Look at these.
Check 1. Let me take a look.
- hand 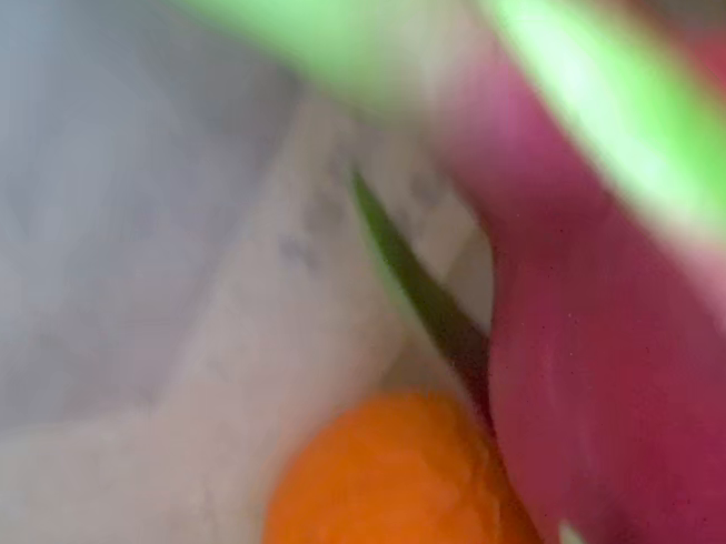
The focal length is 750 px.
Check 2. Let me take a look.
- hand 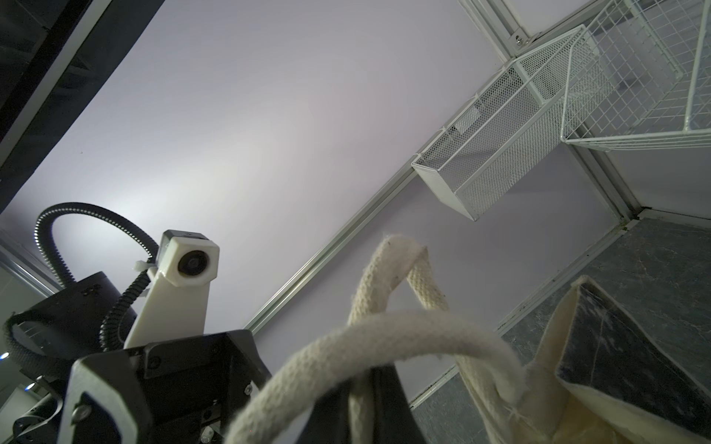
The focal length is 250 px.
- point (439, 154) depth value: 498 millimeters
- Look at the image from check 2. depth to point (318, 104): 506 millimeters
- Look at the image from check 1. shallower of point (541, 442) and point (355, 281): point (541, 442)
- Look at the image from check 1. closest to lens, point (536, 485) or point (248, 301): point (536, 485)
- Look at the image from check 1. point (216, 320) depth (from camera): 140 millimeters
